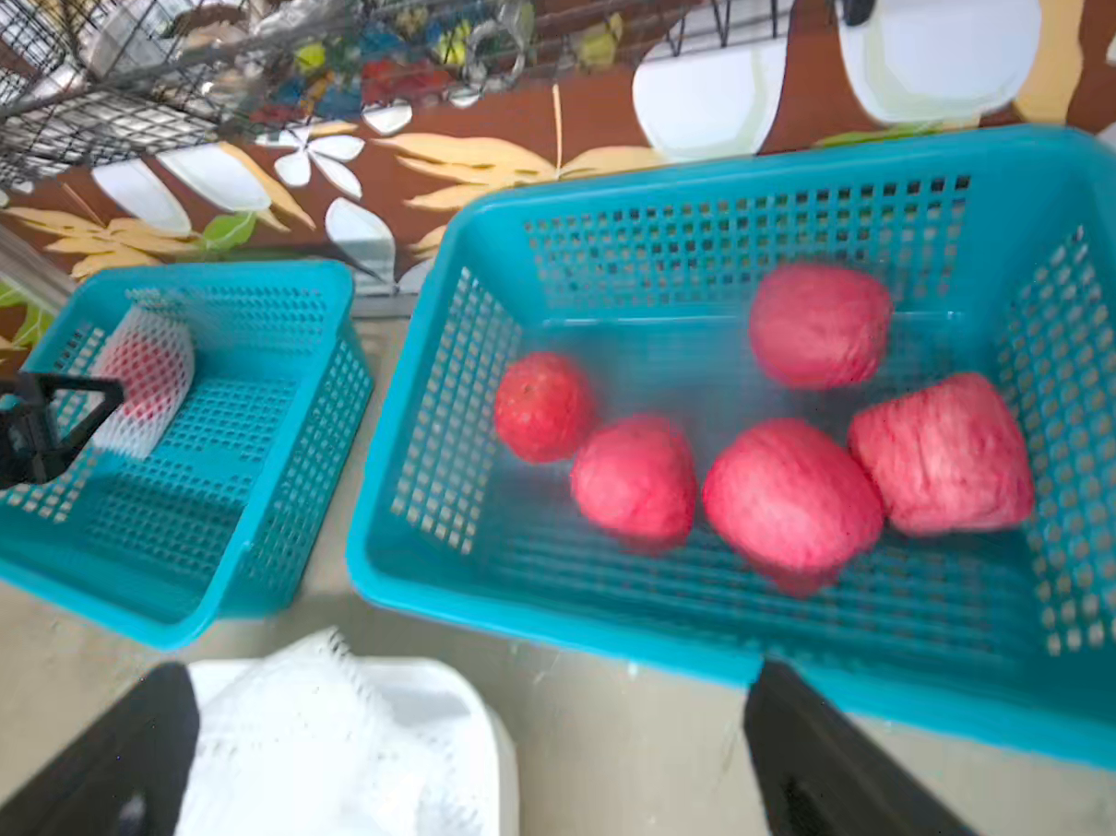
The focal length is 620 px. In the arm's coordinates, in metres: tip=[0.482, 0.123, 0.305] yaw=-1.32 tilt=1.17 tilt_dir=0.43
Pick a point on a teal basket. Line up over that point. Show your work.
Teal basket: at (1082, 637)
Where the gripper would land: (693, 824)
Offset right in the image ~ 0.170 m
Offset up in the image ~ 0.055 m
Image right, in the arm's axes = (cos(yaw), sin(yaw)) = (cos(-1.32), sin(-1.32)) = (0.248, -0.969)
Image up, in the arm's axes = (-sin(yaw), cos(yaw)) = (0.969, 0.248)
Move = offset right * image right + offset up * image up = 0.170 * (0.248, -0.969) + 0.055 * (0.969, 0.248) = (0.095, -0.151) m
Goal = tip + move = (0.482, 0.123) + (0.095, -0.151) = (0.577, -0.028) m
Distance to move = sqrt(0.095**2 + (-0.151)**2) = 0.178 m
Lined up already (within 0.02 m)? 0.178 >= 0.02, so no
